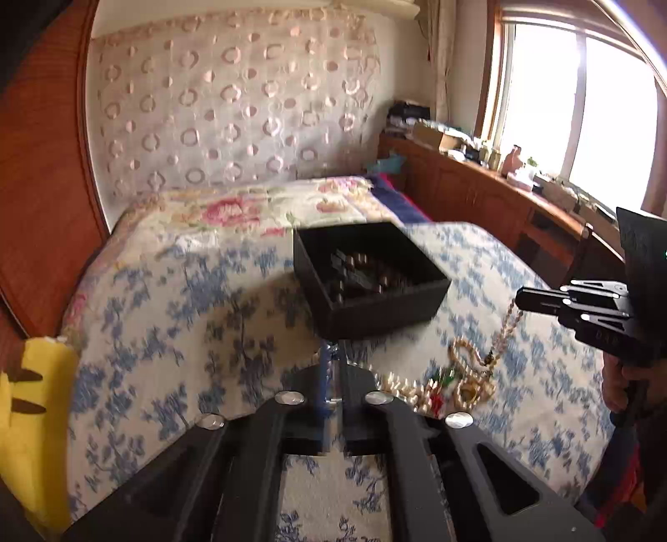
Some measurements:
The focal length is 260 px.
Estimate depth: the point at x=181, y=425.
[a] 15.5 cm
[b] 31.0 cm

a

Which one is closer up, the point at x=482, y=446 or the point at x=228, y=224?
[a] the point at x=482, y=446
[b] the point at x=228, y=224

a

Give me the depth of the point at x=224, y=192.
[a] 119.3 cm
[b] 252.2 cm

a

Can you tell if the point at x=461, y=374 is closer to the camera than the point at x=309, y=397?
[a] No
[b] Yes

a

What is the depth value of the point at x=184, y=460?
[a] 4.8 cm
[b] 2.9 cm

a

